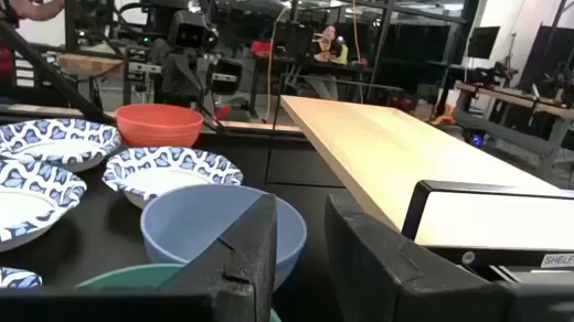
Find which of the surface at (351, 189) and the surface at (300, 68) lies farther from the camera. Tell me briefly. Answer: It's the surface at (300, 68).
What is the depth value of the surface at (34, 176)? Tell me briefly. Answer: Depth: 426 mm.
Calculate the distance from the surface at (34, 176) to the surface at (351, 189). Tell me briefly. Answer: About 388 mm.
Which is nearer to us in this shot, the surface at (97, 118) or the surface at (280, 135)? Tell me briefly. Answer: It's the surface at (97, 118).
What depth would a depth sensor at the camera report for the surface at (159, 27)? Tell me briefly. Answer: Estimated at 562 mm.
